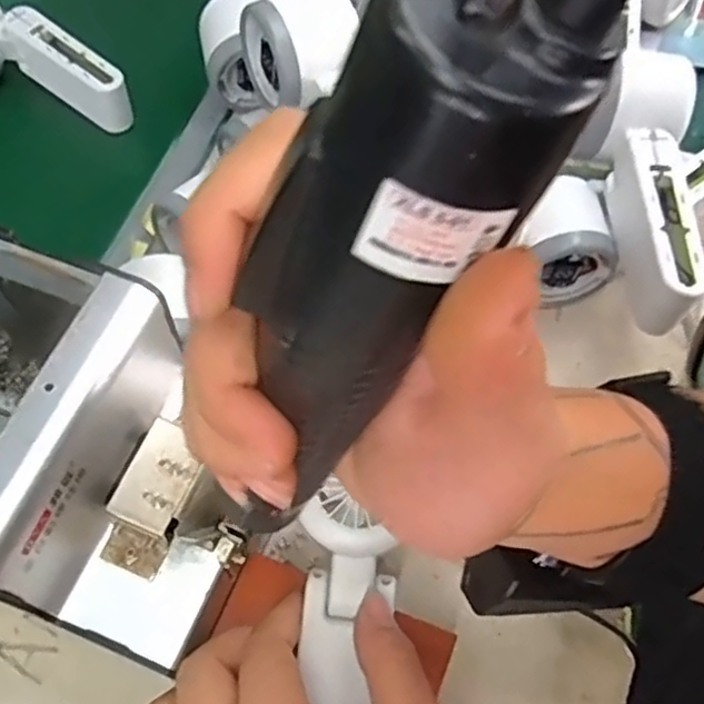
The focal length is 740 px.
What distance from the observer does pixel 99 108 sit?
20.71 inches

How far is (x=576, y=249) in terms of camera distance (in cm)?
41.4

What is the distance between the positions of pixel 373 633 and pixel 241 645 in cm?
5.4

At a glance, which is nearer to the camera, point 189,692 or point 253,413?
point 253,413

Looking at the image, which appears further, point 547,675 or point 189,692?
point 547,675

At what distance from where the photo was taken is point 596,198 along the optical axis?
0.438 metres

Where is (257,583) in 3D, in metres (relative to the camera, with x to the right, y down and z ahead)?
(-0.044, 0.107, 0.336)

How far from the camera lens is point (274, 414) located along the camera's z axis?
177 mm

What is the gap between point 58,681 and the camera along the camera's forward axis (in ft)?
1.141

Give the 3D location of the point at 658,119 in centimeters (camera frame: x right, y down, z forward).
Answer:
(16.7, -12.6, 42.2)

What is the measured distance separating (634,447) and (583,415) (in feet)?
0.057

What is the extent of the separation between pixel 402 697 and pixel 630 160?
0.966 ft

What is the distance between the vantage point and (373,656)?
0.910 feet

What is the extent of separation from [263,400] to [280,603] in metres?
0.157

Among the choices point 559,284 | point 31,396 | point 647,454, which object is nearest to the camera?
point 647,454

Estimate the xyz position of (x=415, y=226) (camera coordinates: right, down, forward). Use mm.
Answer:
(10, -19, 115)

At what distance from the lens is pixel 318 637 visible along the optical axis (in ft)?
0.975

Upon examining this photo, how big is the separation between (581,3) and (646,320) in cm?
30.8

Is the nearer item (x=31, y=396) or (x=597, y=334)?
(x=31, y=396)

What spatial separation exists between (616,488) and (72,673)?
28.0cm

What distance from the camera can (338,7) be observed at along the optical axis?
17.02 inches

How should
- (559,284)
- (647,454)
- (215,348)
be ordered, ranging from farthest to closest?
(559,284)
(647,454)
(215,348)

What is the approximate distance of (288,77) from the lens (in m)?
0.421
